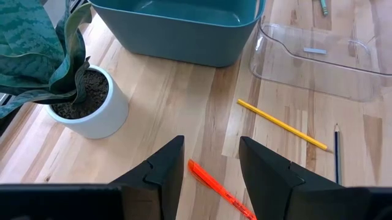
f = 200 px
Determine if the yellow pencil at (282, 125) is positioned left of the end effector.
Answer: No
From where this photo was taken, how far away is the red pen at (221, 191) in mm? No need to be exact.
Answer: Around 293 mm
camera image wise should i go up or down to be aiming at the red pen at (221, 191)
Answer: Down
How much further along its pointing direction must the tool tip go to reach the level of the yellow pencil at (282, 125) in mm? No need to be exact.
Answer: Around 210 mm
